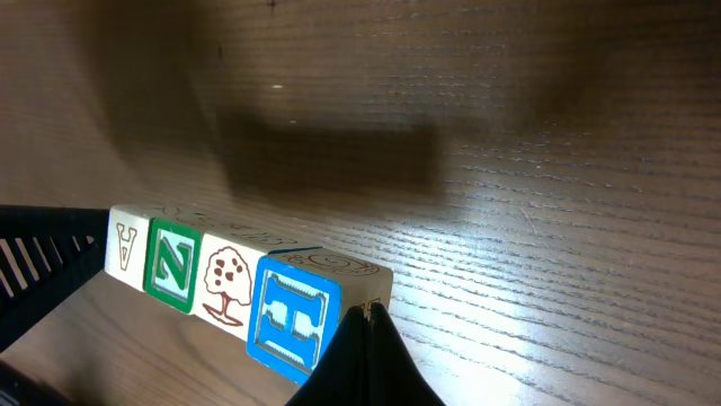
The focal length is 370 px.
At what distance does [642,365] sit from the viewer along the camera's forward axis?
13.2 cm

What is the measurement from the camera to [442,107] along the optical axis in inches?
5.49

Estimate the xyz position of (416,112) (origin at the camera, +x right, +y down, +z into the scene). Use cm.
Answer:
(2.3, -3.5, 14.4)

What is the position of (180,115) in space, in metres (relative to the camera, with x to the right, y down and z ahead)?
(-0.098, -0.048, 0.202)

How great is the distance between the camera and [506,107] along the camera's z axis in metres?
0.130

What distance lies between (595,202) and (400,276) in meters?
0.083

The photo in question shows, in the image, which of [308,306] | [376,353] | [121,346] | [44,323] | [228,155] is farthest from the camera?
[44,323]

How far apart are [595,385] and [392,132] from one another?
12.7 centimetres

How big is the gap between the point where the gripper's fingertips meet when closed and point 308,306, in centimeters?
1.6

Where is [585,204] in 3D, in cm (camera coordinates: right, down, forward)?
(8.0, 0.1, 12.7)

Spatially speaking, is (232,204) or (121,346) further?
(121,346)

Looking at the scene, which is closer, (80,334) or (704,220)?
(704,220)

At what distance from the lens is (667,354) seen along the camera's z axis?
128 millimetres

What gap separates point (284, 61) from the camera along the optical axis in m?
0.164

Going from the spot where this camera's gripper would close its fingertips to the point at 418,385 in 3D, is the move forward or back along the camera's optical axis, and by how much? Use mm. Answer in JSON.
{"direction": "back", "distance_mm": 36}

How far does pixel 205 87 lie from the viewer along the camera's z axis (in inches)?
7.44

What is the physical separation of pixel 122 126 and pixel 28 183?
0.147 m

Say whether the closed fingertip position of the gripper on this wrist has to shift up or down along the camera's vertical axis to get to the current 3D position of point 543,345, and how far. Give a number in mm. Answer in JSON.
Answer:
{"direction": "down", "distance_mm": 23}

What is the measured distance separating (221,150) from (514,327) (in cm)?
16.5

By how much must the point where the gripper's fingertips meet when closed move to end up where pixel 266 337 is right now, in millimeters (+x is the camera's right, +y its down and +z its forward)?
(-26, 5, 12)

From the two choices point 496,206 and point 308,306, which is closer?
point 308,306

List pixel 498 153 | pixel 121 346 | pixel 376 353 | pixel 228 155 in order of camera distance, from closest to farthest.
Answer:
1. pixel 376 353
2. pixel 498 153
3. pixel 228 155
4. pixel 121 346

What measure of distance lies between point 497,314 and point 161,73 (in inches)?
8.24

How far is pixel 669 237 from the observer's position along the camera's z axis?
0.118 metres

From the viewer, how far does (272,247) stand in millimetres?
118

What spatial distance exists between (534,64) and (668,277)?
0.085 metres

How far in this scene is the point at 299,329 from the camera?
0.101m
